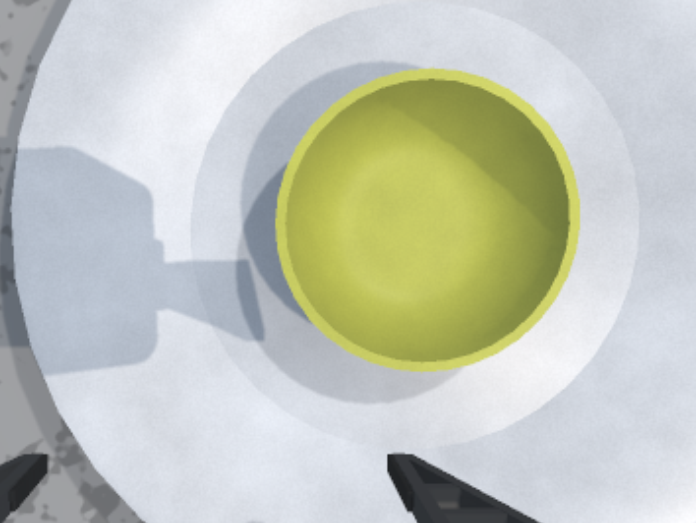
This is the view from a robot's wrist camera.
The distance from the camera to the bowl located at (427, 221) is 24.3 cm.
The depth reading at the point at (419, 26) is 24.3 cm.
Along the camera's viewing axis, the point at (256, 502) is 23.7 cm out.
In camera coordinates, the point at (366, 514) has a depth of 24.4 cm.
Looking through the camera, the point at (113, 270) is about 22.9 cm away.
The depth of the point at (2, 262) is 23.9 cm.
